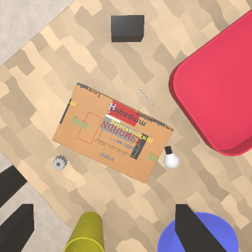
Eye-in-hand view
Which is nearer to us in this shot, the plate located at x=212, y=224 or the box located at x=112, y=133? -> the box
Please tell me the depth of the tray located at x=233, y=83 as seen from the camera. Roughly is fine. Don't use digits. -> four hundred thirty-six millimetres
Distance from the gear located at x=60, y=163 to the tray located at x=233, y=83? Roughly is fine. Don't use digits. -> three hundred ninety-five millimetres
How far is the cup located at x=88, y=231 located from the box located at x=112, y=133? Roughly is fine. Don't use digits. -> one hundred ninety-four millimetres
